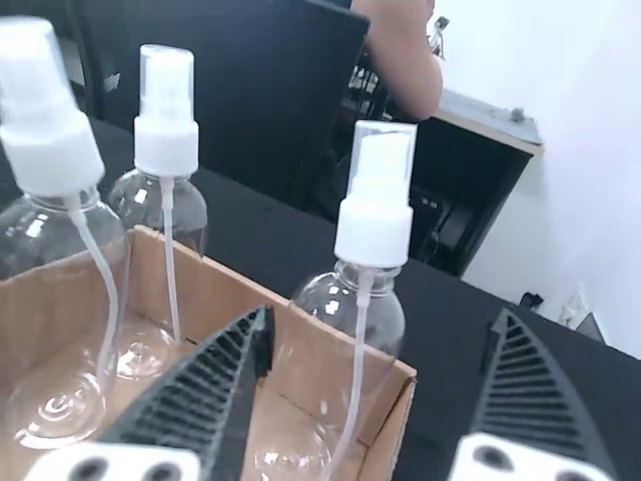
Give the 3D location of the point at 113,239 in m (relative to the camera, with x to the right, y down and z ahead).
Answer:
(-0.066, 0.002, 0.149)

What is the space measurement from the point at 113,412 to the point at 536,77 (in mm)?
1552

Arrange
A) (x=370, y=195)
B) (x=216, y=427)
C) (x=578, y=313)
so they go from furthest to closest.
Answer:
(x=578, y=313), (x=370, y=195), (x=216, y=427)

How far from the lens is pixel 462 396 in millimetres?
259

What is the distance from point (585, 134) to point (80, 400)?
145.0cm

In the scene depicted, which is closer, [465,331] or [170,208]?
[170,208]

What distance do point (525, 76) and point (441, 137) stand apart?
13.04 inches

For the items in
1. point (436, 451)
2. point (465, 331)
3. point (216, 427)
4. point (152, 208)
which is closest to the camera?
point (216, 427)

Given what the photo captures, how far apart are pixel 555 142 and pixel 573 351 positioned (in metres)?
1.227

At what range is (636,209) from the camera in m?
1.075

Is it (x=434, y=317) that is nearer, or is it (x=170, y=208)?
(x=170, y=208)

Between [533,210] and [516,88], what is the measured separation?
399mm

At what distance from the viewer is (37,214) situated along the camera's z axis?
5.14 inches

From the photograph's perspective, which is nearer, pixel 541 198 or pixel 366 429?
pixel 366 429

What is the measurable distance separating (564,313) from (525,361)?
49.74 inches

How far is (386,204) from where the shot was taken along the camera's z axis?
0.129 m

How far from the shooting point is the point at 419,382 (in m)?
0.258

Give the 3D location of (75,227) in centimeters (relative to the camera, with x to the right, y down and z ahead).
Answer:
(-7.2, -0.2, 13.7)

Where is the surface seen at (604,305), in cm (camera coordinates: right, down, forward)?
(64.3, 15.7, 101.3)

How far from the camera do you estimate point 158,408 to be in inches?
3.41

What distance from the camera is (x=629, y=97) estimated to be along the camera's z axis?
3.948ft

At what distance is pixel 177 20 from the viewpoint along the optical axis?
58.7 cm

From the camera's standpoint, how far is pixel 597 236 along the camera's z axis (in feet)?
3.991
